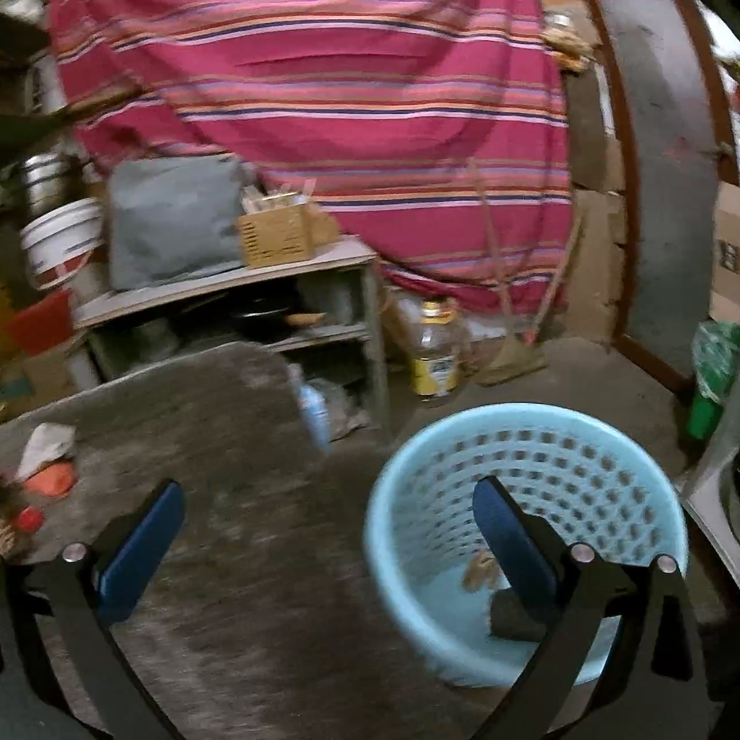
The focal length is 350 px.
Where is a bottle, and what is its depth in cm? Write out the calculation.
Location: (434, 375)
Endpoints: (434, 298), (436, 397)
Span in the image = √((436 − 434)² + (397 − 298)²) = 99 px
Real span ≈ 32.4 cm
Distance = focal length × real span / span in the image = 350 × 32.4 / 99 = 114.5 cm
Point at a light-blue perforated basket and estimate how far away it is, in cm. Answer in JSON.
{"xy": [571, 470], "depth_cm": 27.9}
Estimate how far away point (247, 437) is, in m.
0.331
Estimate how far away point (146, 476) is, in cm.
30.4
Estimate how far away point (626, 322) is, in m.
1.113
